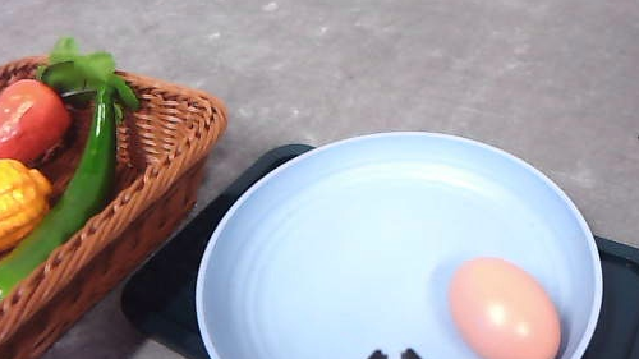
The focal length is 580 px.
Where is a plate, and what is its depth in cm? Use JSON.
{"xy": [327, 265], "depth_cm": 31.6}
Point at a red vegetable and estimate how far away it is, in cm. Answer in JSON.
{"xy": [27, 120], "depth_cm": 36.1}
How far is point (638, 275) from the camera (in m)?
0.301
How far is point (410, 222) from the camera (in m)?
0.333
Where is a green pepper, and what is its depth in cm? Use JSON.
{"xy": [87, 194], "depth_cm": 33.9}
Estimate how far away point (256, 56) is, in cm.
50.1
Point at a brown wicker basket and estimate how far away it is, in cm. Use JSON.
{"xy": [106, 243], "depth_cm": 28.0}
